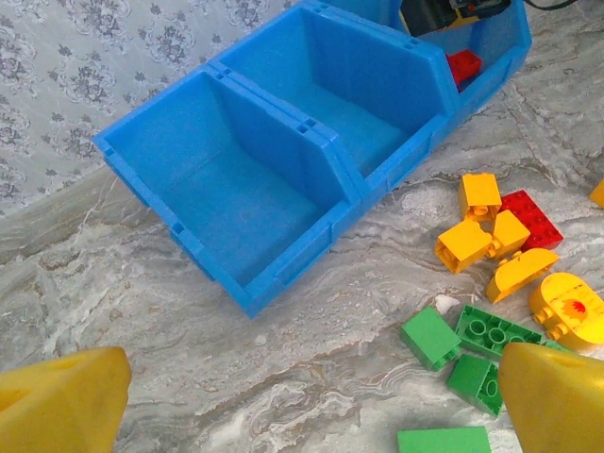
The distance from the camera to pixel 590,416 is 6.4 cm.
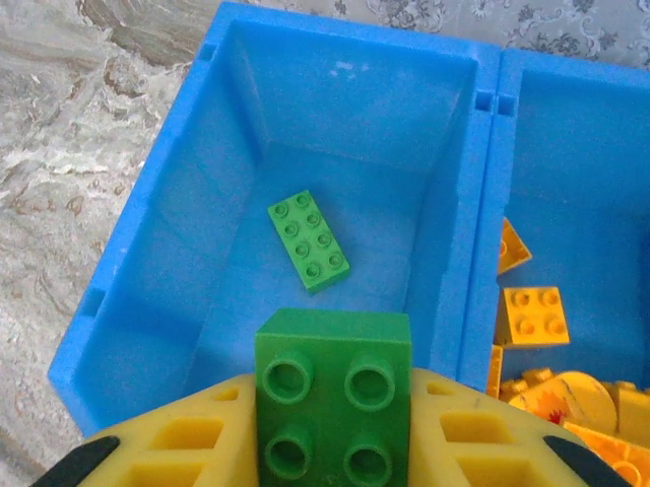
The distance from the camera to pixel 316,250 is 25.9 cm.
